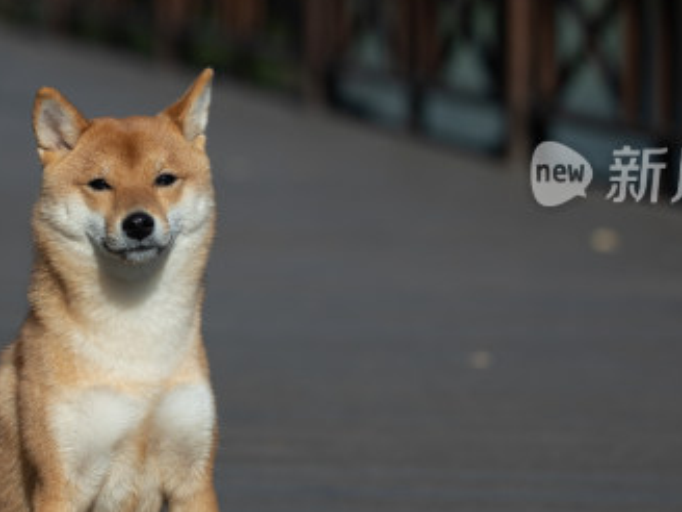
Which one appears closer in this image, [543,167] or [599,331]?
[599,331]

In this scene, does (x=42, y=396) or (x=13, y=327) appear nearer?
(x=42, y=396)

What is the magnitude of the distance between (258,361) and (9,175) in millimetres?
4469

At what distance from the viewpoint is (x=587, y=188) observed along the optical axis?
1172 cm

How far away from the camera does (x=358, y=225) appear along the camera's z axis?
35.0 feet

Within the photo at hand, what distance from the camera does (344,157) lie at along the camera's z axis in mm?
13123

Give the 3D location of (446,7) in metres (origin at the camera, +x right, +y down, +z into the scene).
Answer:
(0.61, -1.44, 13.67)

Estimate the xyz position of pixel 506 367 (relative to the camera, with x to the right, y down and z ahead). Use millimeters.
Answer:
(537, 362, 7745)

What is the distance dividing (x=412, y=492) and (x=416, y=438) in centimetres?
60

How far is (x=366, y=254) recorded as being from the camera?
9895mm

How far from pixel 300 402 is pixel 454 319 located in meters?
1.51

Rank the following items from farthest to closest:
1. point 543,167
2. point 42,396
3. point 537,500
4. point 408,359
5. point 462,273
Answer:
point 543,167, point 462,273, point 408,359, point 537,500, point 42,396

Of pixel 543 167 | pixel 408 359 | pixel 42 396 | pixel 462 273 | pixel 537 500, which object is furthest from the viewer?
pixel 543 167

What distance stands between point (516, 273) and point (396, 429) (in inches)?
110

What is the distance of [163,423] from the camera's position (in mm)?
4224

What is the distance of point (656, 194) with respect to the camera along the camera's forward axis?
37.3 ft

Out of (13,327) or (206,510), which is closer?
(206,510)

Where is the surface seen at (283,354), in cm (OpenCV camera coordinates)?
(-19, 33, 788)

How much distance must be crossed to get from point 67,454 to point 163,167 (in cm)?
55

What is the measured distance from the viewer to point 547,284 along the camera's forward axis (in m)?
9.29

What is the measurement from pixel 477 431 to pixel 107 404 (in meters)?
2.74

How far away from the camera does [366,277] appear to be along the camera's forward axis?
937 centimetres

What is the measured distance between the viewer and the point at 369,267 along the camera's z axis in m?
9.61
